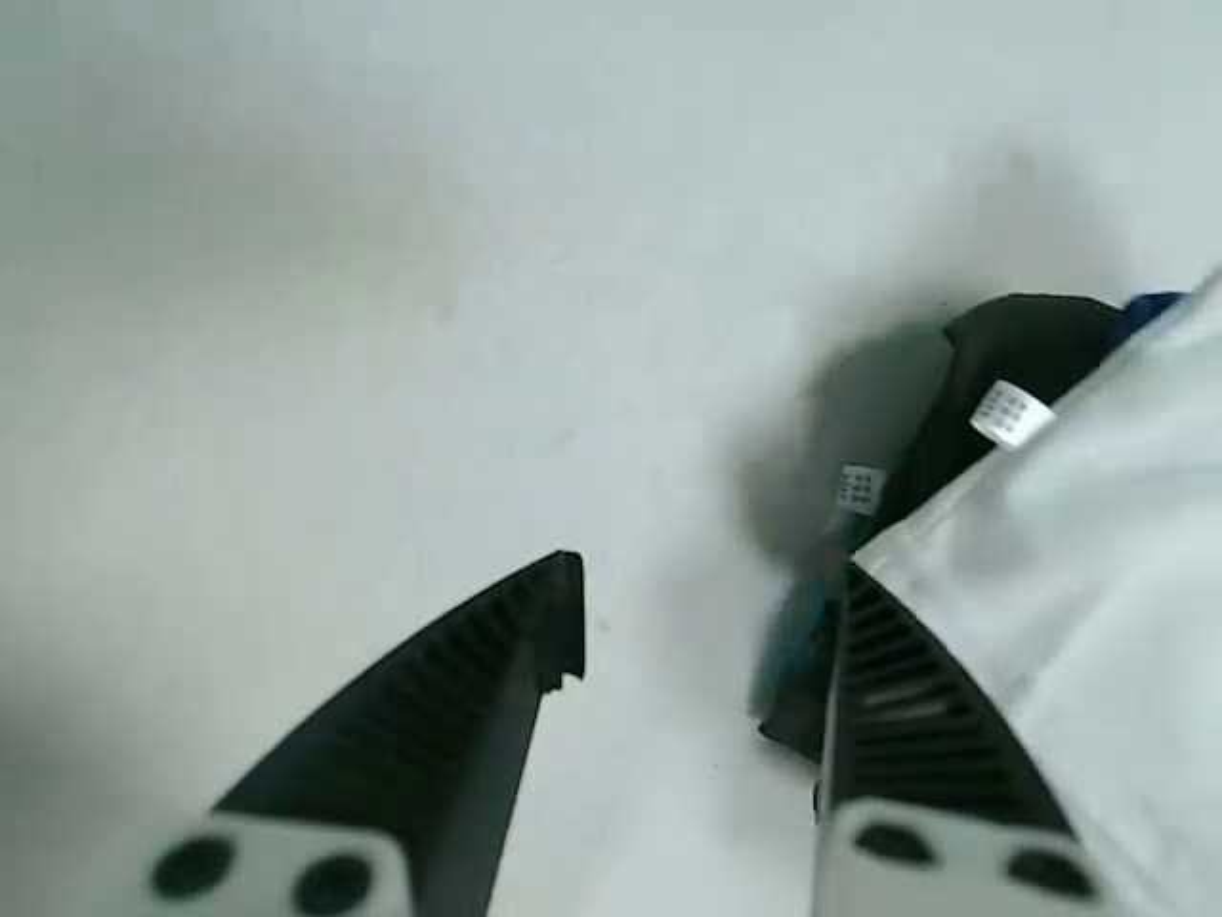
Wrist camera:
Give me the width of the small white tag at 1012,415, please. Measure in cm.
I'd say 1.4 cm.

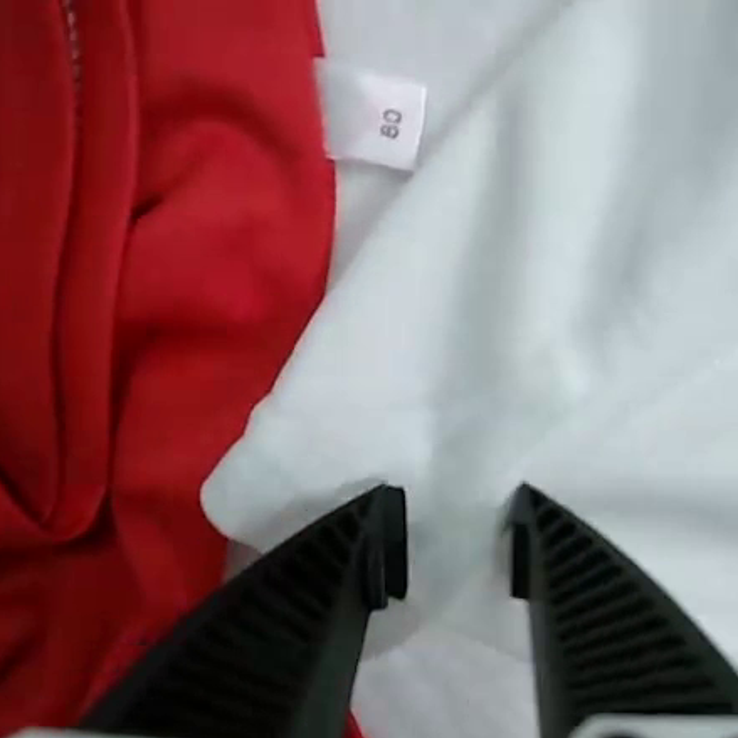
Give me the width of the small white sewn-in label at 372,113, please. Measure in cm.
I'd say 1.6 cm.

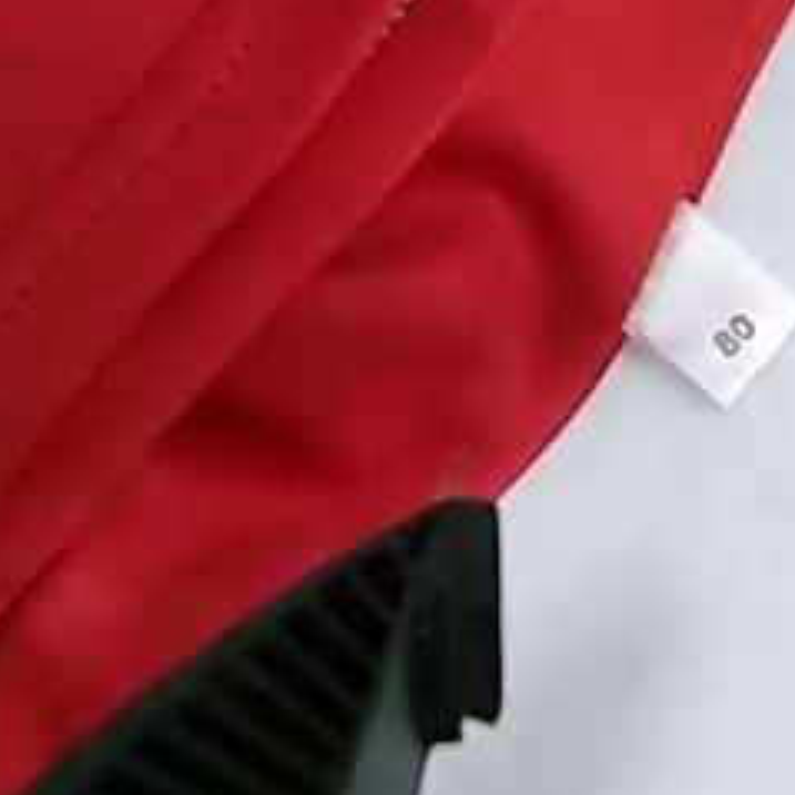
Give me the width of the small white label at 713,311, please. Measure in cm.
I'd say 1.6 cm.

